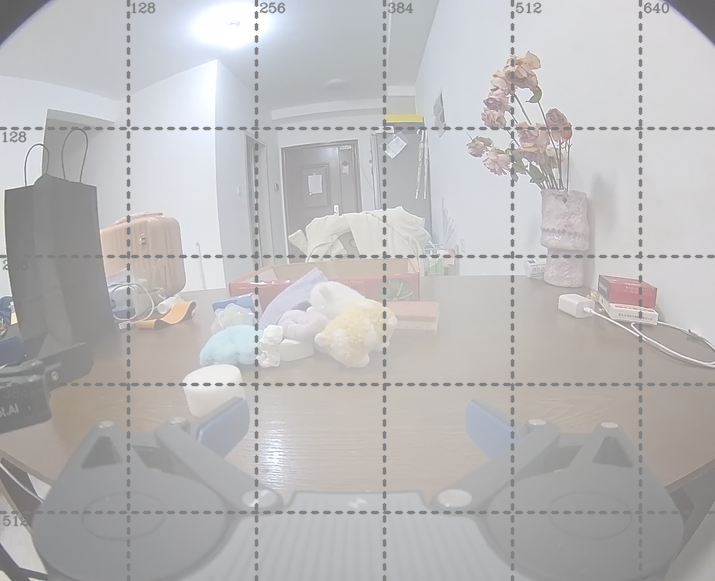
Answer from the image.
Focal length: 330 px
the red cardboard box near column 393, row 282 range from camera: 527 millimeters.
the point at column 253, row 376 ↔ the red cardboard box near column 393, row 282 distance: 272 millimeters.
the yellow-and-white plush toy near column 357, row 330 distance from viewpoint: 352 millimeters.
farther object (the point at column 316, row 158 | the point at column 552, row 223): The point at column 316, row 158.
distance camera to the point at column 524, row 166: 750 millimeters.
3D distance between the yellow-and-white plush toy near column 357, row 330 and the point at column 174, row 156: 3276 millimeters.
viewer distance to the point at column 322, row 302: 414 millimeters.
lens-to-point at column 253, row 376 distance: 361 millimeters.
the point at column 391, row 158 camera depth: 2962 millimeters.
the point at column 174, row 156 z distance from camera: 2561 millimeters.
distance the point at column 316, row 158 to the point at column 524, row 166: 4460 millimeters.
